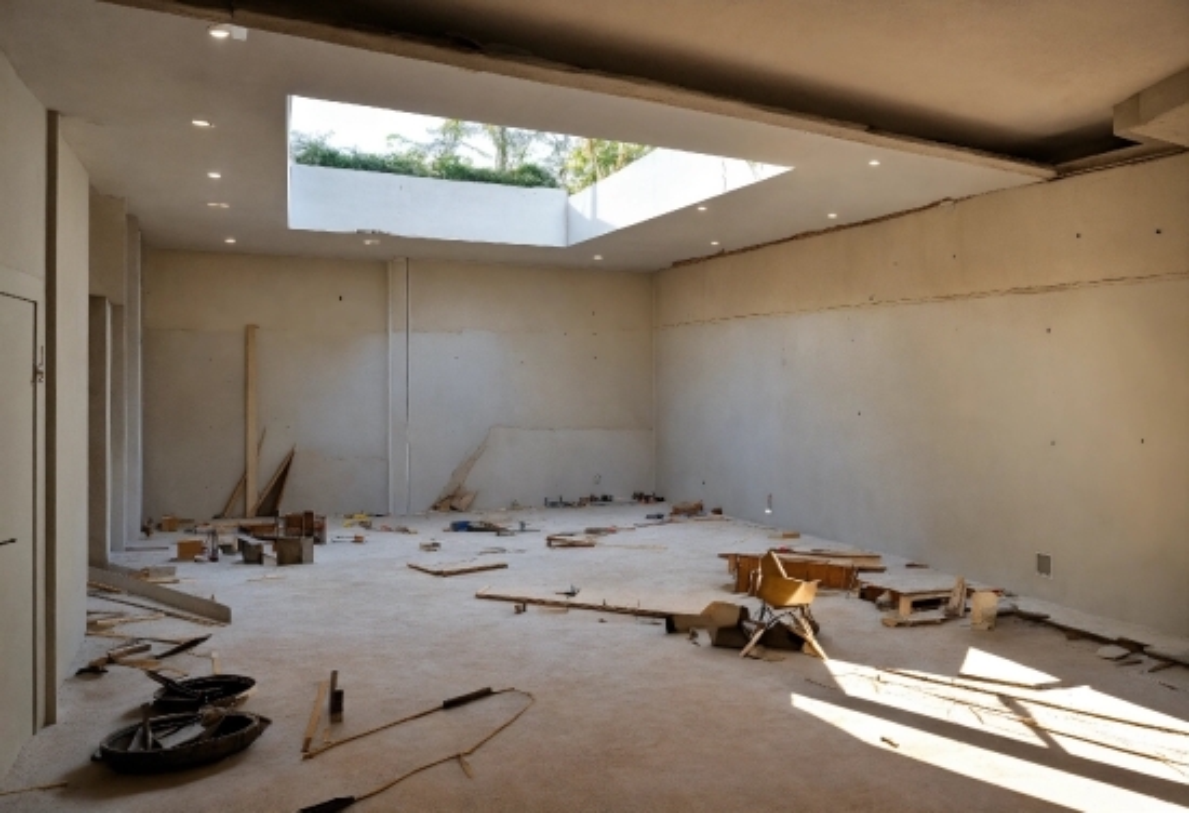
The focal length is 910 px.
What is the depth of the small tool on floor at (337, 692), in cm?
497.7
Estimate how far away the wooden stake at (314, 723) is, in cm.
485.9
